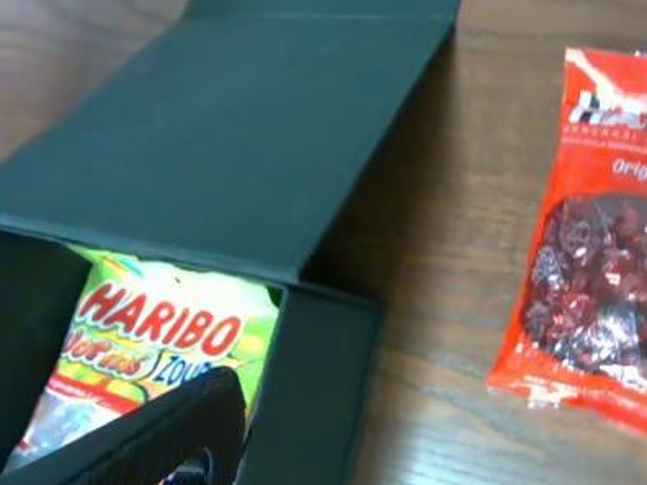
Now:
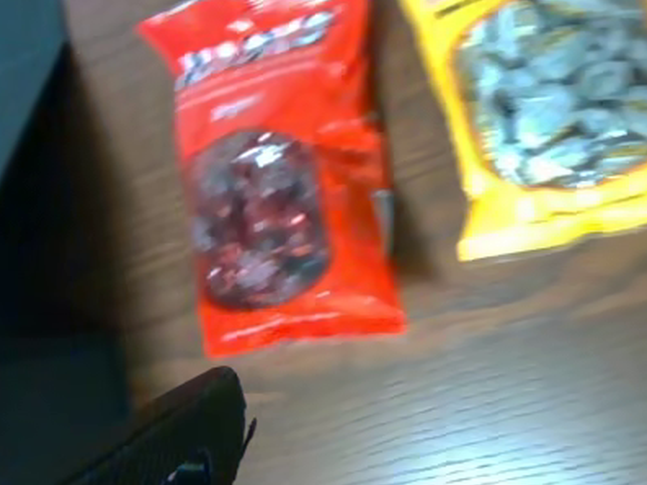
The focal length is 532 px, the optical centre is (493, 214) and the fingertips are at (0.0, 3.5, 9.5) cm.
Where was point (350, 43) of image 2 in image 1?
out of view
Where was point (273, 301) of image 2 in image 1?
[609, 372]
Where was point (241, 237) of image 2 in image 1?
[593, 292]
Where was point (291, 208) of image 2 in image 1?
out of view
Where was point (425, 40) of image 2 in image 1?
out of view
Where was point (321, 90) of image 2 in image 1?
out of view
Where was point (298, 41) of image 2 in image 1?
out of view
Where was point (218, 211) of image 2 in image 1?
[577, 255]
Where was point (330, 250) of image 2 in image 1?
out of view
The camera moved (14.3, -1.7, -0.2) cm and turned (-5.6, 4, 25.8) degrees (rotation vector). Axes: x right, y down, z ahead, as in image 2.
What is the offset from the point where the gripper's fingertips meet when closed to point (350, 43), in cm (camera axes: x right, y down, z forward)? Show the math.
In image 1: out of view, so can't triangulate
Depth ≈ 22.5 cm
Right of the camera = (x - centre x) × depth / focal length = (350 - 493) × 22.5 / 532 = -6.0 cm
Down from the camera = (y - centre y) × depth / focal length = (43 - 214) × 22.5 / 532 = -7.2 cm
Offset = (right, down, depth) - fingertips = (-6.0, -7.2, 22.5) - (0.0, 3.5, 9.5) = (-6.0, -10.7, 13.0) cm
Between the fingers? no
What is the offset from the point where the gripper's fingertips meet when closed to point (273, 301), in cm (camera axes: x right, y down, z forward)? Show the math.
In image 1: (609, 372)
Lens distortion: small
Corrected for the turn = (609, 372) rotated by (5.6, -4, -25.8) degrees = (614, 261)
Shift in x = 614 - 273 = 341 px
Pixels from centre = 614 - 493 = 121 px
Depth = (focal length × move right - pixels from centre × move ahead) / shift = (532 × 14.3 - 121 × (-0.2)) / 341 = (7607.6 - (-24.2)) / 341 = 7631.8 / 341 = 22.4 cm
Right of the camera = (x - centre x) × depth / focal length = (273 - 493) × 22.4 / 532 = -9.3 cm
Down from the camera = (y - centre y) × depth / focal length = (301 - 214) × 22.4 / 532 = 3.7 cm
Offset = (right, down, depth) - fingertips = (-9.3, 3.7, 22.4) - (0.0, 3.5, 9.5) = (-9.3, 0.2, 12.9) cm
Between the fingers? no
